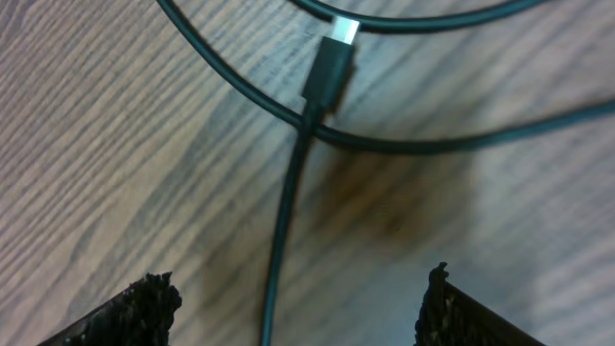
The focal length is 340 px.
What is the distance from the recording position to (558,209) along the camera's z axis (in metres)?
0.117

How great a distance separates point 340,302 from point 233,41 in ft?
0.348

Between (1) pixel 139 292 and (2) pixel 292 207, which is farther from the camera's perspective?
(2) pixel 292 207

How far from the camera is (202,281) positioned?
13.7cm

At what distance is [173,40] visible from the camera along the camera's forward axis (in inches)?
5.07

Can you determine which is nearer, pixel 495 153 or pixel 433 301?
pixel 433 301

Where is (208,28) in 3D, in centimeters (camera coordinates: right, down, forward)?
(-3.7, -5.4, 12.6)

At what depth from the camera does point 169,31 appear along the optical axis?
129 millimetres

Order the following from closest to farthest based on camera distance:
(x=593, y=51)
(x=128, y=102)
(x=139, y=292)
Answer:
(x=139, y=292), (x=593, y=51), (x=128, y=102)

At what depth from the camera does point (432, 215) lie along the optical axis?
123mm

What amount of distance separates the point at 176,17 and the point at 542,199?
14.7 cm

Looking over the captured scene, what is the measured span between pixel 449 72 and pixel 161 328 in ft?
0.387

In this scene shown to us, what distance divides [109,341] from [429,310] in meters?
0.077

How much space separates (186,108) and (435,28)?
9.4 centimetres

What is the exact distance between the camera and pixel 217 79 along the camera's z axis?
128 millimetres

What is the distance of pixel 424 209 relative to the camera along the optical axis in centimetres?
12.3

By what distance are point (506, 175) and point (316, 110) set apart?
69 mm

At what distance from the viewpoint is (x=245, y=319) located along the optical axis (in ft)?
0.448

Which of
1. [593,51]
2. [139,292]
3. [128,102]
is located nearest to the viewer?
[139,292]

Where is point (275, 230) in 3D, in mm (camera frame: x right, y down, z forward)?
(-12, 22, 131)

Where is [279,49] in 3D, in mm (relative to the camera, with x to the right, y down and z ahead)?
(-10, -45, 124)

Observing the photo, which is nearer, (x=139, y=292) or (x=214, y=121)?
(x=139, y=292)

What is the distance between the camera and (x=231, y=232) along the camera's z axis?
0.134 metres
